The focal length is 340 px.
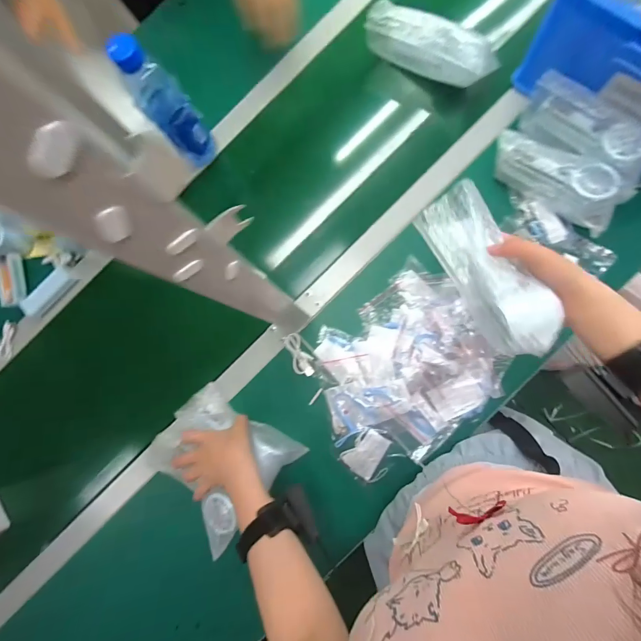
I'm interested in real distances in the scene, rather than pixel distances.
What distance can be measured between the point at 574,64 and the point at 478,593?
2.111 feet

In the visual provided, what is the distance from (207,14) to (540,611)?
0.830 m

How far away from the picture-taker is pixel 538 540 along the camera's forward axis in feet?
0.605

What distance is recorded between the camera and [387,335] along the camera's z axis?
0.514 meters

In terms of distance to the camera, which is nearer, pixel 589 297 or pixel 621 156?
pixel 589 297

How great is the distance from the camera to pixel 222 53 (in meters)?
0.591

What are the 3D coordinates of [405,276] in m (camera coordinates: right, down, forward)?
(0.134, -0.070, 0.530)

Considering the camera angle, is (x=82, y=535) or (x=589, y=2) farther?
(x=82, y=535)

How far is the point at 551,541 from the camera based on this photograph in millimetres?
180

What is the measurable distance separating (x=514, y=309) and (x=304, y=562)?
346 millimetres

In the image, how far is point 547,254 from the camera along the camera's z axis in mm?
340

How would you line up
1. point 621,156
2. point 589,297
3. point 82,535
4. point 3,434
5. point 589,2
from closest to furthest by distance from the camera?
1. point 589,297
2. point 589,2
3. point 621,156
4. point 82,535
5. point 3,434

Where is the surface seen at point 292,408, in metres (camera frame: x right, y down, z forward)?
(-0.046, 0.142, 0.540)

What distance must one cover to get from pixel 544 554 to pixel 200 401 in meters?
0.475

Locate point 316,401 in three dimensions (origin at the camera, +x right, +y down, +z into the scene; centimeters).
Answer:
(-0.6, 13.0, 53.8)

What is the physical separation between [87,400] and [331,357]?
1014mm

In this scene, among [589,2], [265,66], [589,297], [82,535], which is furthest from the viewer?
[265,66]

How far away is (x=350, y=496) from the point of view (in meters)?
0.519

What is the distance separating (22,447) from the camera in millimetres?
936

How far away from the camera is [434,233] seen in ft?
1.243

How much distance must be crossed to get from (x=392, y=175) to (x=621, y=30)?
57.7 cm

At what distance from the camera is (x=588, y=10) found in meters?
0.412

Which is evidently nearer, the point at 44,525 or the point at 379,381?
the point at 379,381
